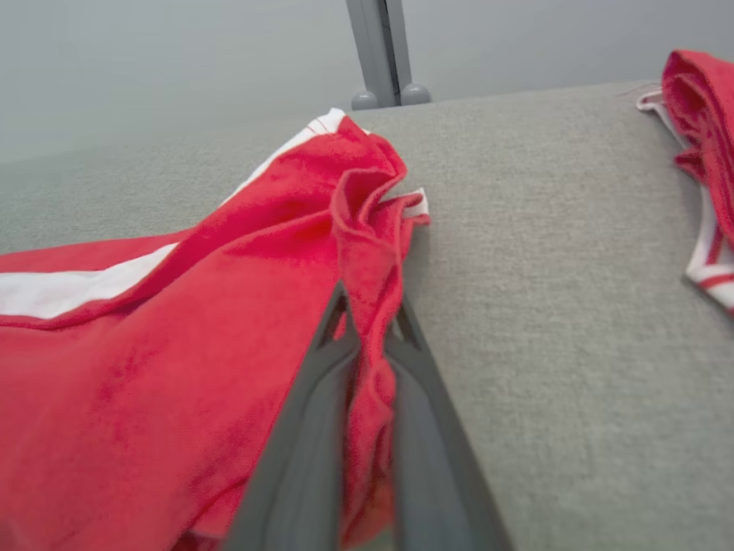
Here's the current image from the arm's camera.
At what distance from the camera does the spot at [512, 460] appear? -> 11.2 centimetres
Looking at this photo, what's the depth of the garment located at [217, 319]? -> 13.5 centimetres
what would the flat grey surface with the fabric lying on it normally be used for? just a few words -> putting things on
Is the spot at [83, 301] more remote from the camera than the spot at [615, 292]? Write 1 for yes and 0 for no. -> 1
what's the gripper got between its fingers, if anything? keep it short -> a bunched-up bit of red fabric
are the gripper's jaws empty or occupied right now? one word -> occupied
quick check: the spot at [83, 233] or the spot at [11, 89] closer to cam? -> the spot at [83, 233]
